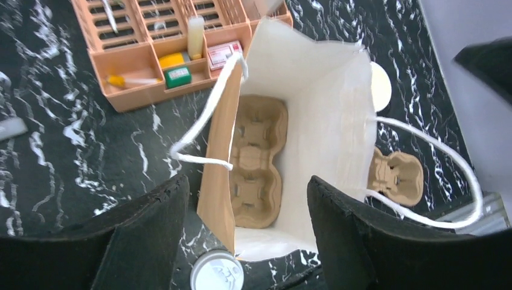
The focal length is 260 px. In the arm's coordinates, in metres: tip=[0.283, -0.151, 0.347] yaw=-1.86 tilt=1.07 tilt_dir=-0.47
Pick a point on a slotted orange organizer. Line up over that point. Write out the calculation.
Slotted orange organizer: pixel (127, 51)
Where the gripper would land: (192, 186)
Offset right in the image ~ -0.109 m
Offset up in the image ~ 0.192 m
Image right, in the arm's axes = (cos(yaw), sin(yaw)) = (cos(-1.86), sin(-1.86)) = (-0.285, -0.958)
Image up, in the arm's axes = (-sin(yaw), cos(yaw)) = (0.958, -0.285)
Move = offset right * image right + offset up * image up = -0.109 * (-0.285, -0.958) + 0.192 * (0.958, -0.285) = (0.215, 0.050) m
New position = tip + move = (0.283, -0.151) + (0.215, 0.050) = (0.498, -0.101) m
Length of the move = sqrt(0.215**2 + 0.050**2) = 0.221 m
Lined up to begin with (within 0.02 m)? 0.221 >= 0.02, so no
